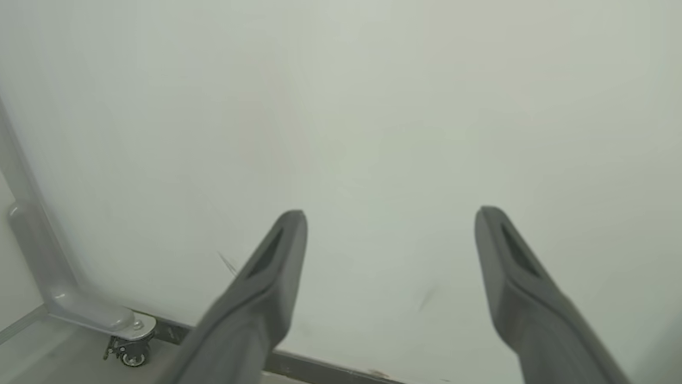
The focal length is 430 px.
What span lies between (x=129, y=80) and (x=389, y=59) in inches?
11.87

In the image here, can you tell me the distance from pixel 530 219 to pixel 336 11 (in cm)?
23.7

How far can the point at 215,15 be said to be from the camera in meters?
0.405

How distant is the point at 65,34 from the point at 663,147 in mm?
595

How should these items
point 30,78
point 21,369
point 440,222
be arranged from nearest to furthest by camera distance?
point 440,222, point 30,78, point 21,369

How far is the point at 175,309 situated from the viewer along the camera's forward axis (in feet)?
2.133

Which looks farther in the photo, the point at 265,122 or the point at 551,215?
the point at 265,122

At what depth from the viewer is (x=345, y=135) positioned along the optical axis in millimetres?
401

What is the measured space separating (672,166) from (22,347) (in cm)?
84.6

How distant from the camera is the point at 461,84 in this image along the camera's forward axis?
1.099 feet

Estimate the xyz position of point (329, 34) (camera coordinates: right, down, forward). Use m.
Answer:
(-0.009, -0.132, 0.364)

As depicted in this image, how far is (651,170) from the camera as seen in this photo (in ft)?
0.986

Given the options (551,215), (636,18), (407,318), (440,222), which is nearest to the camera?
(636,18)

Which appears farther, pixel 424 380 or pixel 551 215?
pixel 424 380

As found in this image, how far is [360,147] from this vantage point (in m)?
0.398

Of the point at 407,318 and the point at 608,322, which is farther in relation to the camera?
the point at 407,318

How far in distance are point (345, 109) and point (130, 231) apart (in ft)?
1.281

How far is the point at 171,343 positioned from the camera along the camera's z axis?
688mm

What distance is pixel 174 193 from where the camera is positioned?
0.538 m

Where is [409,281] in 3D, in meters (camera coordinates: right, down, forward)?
(0.072, 0.094, 0.444)

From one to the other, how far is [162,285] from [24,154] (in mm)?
269

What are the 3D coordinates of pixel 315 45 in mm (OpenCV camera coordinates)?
(-21, -126, 375)

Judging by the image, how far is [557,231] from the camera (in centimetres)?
35.2
